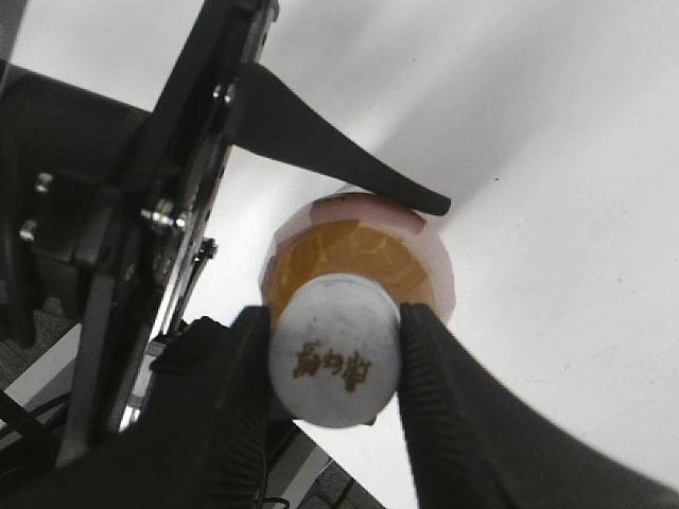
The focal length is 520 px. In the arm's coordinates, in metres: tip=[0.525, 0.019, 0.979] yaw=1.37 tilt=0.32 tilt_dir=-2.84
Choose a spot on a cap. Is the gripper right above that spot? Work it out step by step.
Cap: pixel (333, 362)
Where the gripper would land: (337, 343)
Offset right in the picture ≈ 0.001 m
Offset up in the picture ≈ 0.001 m
Picture right, in the arm's axes = (cos(yaw), sin(yaw)) = (cos(1.37), sin(1.37)) = (0.199, 0.980)
Picture up, in the arm's axes = (-sin(yaw), cos(yaw)) = (-0.980, 0.199)
Move = offset right · picture right + offset up · picture up = 0.001 · (0.199, 0.980) + 0.001 · (-0.980, 0.199) = (-0.001, 0.001) m
Goal = tip + move = (0.525, 0.019) + (-0.001, 0.001) = (0.524, 0.020) m
Distance to move = √((-0.001)² + 0.001²) = 0.001 m
Lined up (within 0.02 m)? 0.001 < 0.02, so yes
